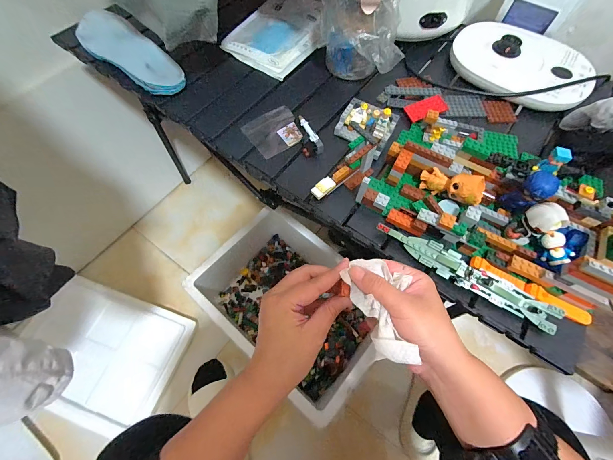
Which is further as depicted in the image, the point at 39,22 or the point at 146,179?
the point at 146,179

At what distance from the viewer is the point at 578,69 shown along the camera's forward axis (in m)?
0.492

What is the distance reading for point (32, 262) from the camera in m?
0.371

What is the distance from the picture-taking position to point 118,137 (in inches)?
31.85

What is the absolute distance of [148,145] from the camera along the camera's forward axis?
2.840 feet

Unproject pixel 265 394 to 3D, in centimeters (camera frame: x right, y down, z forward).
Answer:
(-3.6, 14.4, 25.1)

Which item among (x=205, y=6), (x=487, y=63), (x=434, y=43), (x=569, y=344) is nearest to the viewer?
(x=569, y=344)

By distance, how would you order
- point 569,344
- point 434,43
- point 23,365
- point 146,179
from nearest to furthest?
1. point 23,365
2. point 569,344
3. point 434,43
4. point 146,179

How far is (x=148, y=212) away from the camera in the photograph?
36.13 inches

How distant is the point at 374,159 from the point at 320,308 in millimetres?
248

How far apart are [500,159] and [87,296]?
97.0 centimetres

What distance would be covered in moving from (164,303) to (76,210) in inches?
13.36

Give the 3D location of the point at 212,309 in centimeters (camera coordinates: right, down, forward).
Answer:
(-19.9, 16.8, 60.5)

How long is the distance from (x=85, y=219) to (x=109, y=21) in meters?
0.499

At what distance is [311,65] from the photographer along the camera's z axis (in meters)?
0.512

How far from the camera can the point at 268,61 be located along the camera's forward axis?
1.667ft

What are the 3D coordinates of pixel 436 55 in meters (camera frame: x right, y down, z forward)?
(0.247, -0.331, 0.544)

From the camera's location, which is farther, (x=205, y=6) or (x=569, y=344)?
(x=205, y=6)

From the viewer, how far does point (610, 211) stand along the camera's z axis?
1.078 ft

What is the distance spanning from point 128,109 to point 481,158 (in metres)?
0.873

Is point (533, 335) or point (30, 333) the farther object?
point (30, 333)

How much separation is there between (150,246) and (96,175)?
0.240 meters

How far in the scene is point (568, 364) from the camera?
31.6 cm
